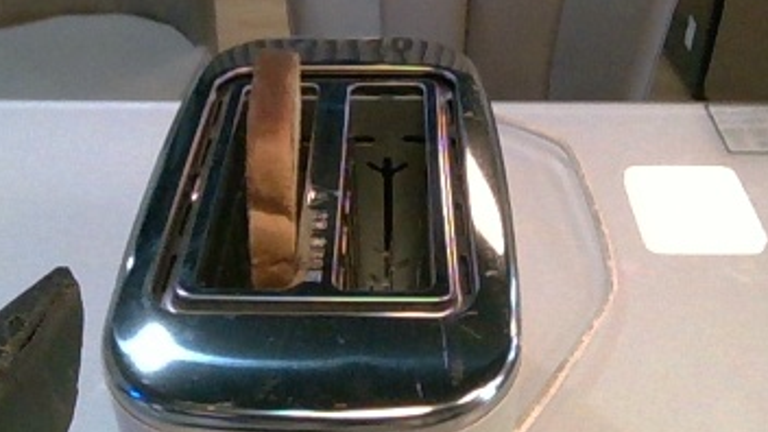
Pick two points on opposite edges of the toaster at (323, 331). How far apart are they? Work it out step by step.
True span: about 14.1 cm
Edge pixels: (105, 331), (518, 331)
Apparent span = 518 - 105 = 413 px
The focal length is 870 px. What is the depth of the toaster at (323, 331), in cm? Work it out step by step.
Distance = focal length * true span / apparent span = 870 * 14.1 / 413 = 29.7 cm
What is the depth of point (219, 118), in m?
0.416
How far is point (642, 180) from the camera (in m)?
0.671
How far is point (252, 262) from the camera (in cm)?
33.3
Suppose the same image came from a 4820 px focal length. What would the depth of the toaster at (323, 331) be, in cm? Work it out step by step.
Distance = focal length * true span / apparent span = 4820 * 14.1 / 413 = 164.6 cm
